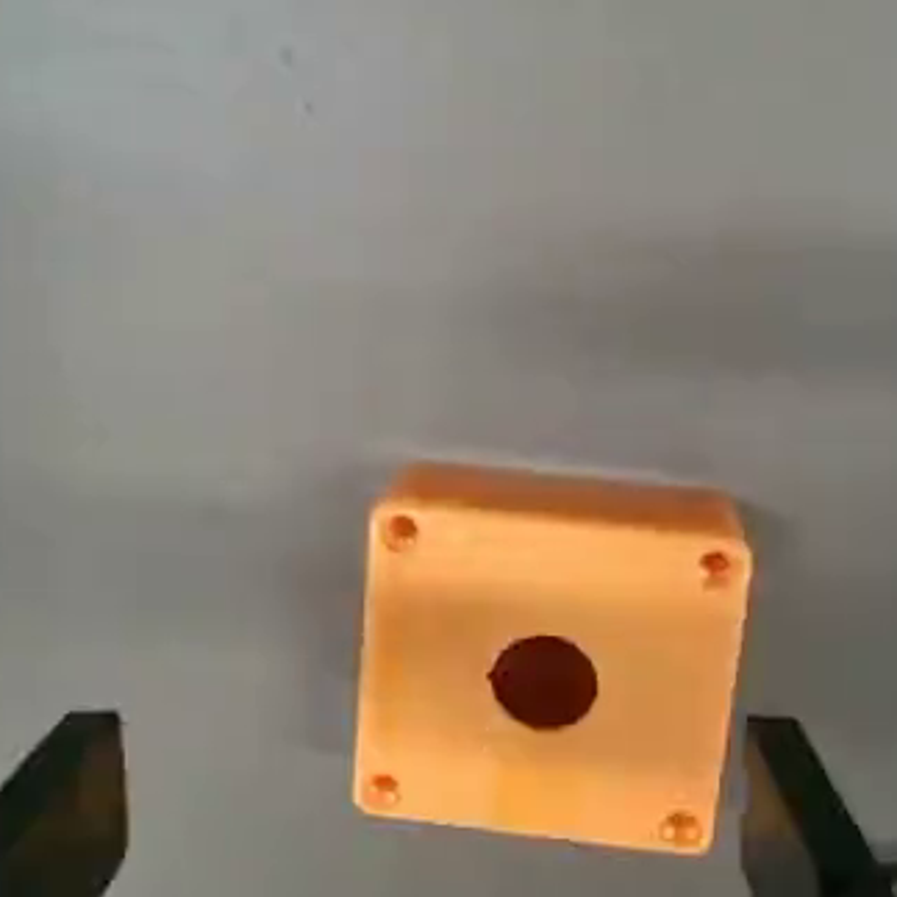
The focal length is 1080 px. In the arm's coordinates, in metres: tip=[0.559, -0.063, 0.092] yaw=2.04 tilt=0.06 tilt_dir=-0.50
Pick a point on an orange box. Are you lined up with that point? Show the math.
Orange box: at (556, 617)
Spot straight below the gripper: (475, 583)
Gap right in the picture ≈ 0.017 m
Gap up in the picture ≈ -0.007 m
Picture right, in the arm's axes = (cos(yaw), sin(yaw)) = (cos(2.04), sin(2.04)) = (-0.452, 0.892)
Picture up, in the arm's axes = (-sin(yaw), cos(yaw)) = (-0.892, -0.452)
Move = gap right × picture right + gap up × picture up = 0.017 × (-0.452, 0.892) + (-0.007) × (-0.892, -0.452) = (-0.001, 0.018) m
New position = tip + move = (0.559, -0.063) + (-0.001, 0.018) = (0.558, -0.045) m
Distance to move = √((-0.001)² + 0.018²) = 0.018 m
Lined up (within 0.02 m)? 0.018 < 0.02, so yes
